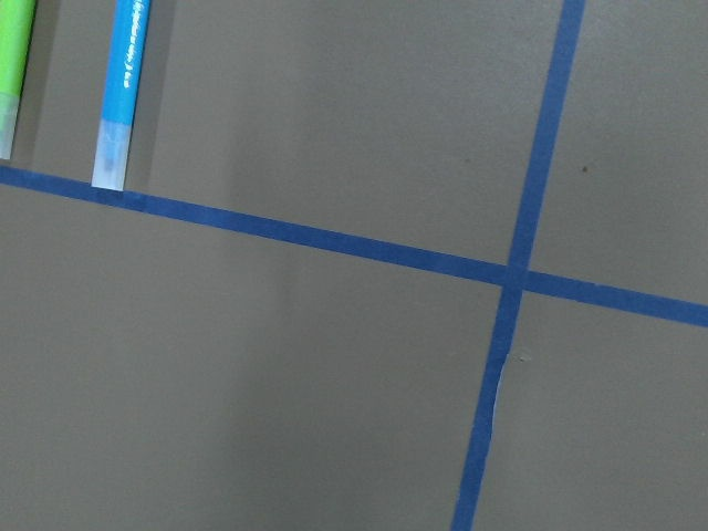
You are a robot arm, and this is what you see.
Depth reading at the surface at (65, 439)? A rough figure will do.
29 centimetres.

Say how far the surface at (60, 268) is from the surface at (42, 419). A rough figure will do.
9 centimetres.

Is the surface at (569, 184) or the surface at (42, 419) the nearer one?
The surface at (569, 184).

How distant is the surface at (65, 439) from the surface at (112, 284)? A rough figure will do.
9 centimetres.

